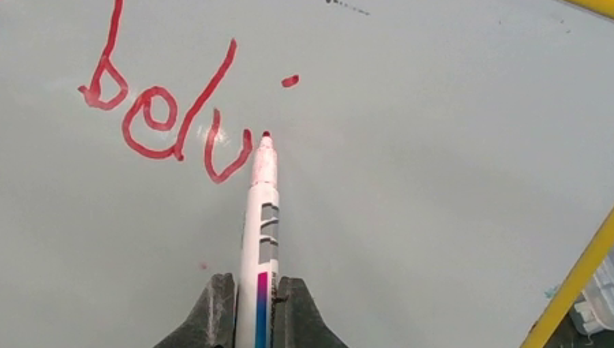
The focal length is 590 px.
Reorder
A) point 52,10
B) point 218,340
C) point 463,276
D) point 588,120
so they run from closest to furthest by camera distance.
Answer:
point 218,340 < point 588,120 < point 463,276 < point 52,10

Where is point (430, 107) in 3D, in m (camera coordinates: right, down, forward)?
(0.038, -0.020, 0.187)

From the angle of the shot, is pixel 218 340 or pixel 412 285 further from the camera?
pixel 412 285

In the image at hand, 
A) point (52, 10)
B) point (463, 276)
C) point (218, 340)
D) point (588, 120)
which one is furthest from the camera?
point (52, 10)

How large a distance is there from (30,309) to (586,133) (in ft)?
0.791

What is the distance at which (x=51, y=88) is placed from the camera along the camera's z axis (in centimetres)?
22.9

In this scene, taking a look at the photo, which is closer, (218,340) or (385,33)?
(218,340)

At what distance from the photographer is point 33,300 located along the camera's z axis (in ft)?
0.869

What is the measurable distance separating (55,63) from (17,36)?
1.9cm

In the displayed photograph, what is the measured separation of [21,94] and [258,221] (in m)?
0.132

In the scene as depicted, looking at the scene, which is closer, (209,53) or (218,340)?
(218,340)

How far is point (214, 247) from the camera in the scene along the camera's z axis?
0.741 ft

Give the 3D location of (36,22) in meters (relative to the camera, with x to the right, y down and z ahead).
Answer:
(-0.102, -0.057, 0.223)

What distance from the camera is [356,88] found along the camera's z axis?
0.193 metres

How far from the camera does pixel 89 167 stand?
0.234m

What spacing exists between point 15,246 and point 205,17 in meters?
0.140

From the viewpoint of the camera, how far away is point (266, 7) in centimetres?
19.4

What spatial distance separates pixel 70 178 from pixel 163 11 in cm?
8.1

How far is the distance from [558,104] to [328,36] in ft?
0.237

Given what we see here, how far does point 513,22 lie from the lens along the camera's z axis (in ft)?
0.568

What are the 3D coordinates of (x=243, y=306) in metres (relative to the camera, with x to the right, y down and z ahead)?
(-0.014, 0.030, 0.132)

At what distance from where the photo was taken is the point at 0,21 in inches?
8.97

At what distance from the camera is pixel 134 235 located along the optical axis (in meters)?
0.237
